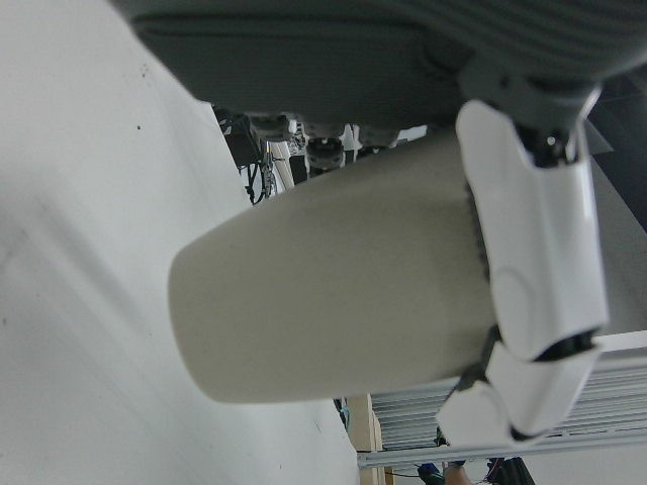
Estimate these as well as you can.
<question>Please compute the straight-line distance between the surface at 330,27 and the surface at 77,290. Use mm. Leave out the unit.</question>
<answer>303</answer>
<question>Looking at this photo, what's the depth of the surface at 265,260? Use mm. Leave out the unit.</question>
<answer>120</answer>
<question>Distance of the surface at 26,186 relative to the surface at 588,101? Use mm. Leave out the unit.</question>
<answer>310</answer>
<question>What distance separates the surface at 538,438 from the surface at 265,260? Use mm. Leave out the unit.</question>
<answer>73</answer>
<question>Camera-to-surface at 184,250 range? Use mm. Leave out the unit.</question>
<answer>140</answer>
